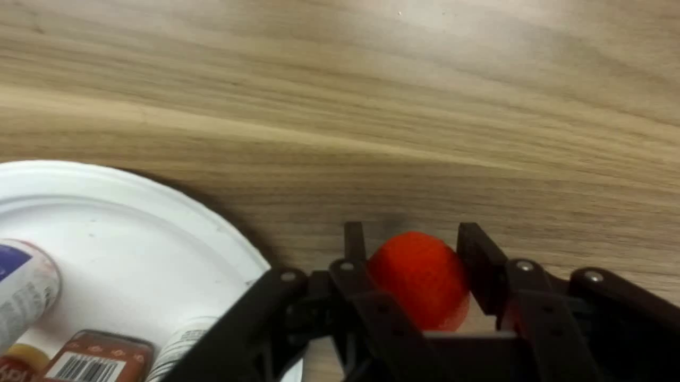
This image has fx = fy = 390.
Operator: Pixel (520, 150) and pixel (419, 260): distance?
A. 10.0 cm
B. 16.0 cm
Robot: A
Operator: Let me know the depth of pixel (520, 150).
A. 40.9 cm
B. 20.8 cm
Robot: B
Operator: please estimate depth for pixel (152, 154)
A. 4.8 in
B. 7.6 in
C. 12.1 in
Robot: B
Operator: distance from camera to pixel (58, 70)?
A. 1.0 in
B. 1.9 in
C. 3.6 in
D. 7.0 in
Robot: D
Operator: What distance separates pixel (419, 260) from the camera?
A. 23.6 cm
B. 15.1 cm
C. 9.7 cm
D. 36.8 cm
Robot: B
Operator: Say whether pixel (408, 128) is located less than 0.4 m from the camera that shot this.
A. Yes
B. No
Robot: A
